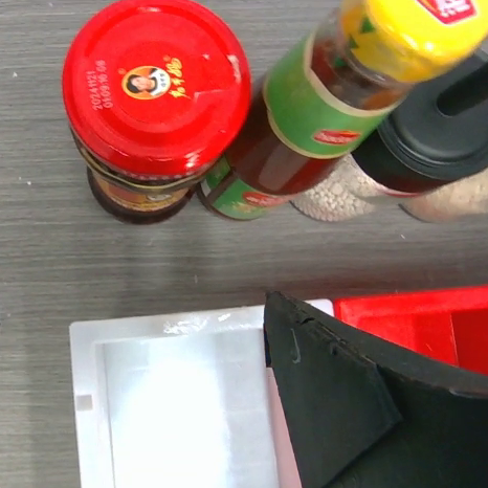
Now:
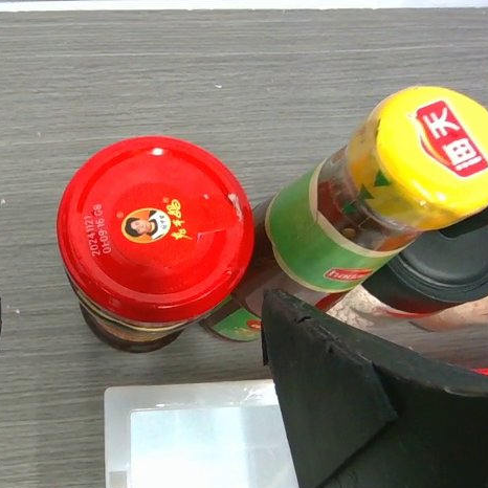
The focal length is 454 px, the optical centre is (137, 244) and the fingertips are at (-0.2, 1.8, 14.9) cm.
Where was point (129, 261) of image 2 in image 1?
[128, 115]
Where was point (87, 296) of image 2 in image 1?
[89, 149]
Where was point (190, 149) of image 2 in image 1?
[194, 8]
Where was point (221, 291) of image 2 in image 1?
[214, 149]
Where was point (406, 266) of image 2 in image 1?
[399, 141]
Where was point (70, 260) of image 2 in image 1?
[73, 113]
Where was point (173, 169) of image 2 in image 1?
[176, 28]
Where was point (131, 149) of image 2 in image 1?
[136, 6]
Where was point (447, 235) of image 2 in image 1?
[444, 111]
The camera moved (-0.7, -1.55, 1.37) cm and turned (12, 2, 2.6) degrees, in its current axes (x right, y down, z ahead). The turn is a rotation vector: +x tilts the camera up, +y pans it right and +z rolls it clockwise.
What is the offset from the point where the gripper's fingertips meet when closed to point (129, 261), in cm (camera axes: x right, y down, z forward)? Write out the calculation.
Match in image 1: (128, 115)
Lens distortion: small
With the camera's turn undone = (128, 115) rotated by (-12, -2, -2.6) degrees = (109, 214)
Parallax in y = 214 − 261 = -47 px
Pixels from centre = 214 − 244 = -30 px
Depth = (focal length × move down − pixels from centre × move ahead) ÷ parallax = (454 × (-1.55) − (-30) × 1.37) ÷ (-47) = (-703.7 − (-41.1)) ÷ (-47) = -662.6 ÷ (-47) = 14.1 cm
Right of the camera = (x − centre x) × depth ÷ focal length = (129 − 137) × 14.1 ÷ 454 = -0.2 cm
Down from the camera = (y − centre y) × depth ÷ focal length = (261 − 244) × 14.1 ÷ 454 = 0.5 cm
From the fingertips = (right, down, depth) − fingertips = (-0.2, 0.5, 14.1) − (-0.2, 1.8, 14.9) = (0.0, -1.3, -0.8) cm
Would closing now pinch that exact spot? maybe
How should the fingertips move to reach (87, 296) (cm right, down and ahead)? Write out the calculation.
Match in image 1: (89, 149)
Lens distortion: small
With the camera's turn undone = (89, 149) rotated by (-12, -2, -2.6) degrees = (72, 248)
Parallax in y = 248 − 296 = -48 px
Pixels from centre = 248 − 244 = 4 px
Depth = (focal length × move down − pixels from centre × move ahead) ÷ parallax = (454 × (-1.55) − 4 × 1.37) ÷ (-48) = (-703.7 − 5.48) ÷ (-48) = -709.18 ÷ (-48) = 14.8 cm
Right of the camera = (x − centre x) × depth ÷ focal length = (87 − 137) × 14.8 ÷ 454 = -1.6 cm
Down from the camera = (y − centre y) × depth ÷ focal length = (296 − 244) × 14.8 ÷ 454 = 1.7 cm
From the fingertips = (right, down, depth) − fingertips = (-1.6, 1.7, 14.8) − (-0.2, 1.8, 14.9) = (-1.4, -0.1, -0.1) cm
Would closing now pinch that exact spot? yes
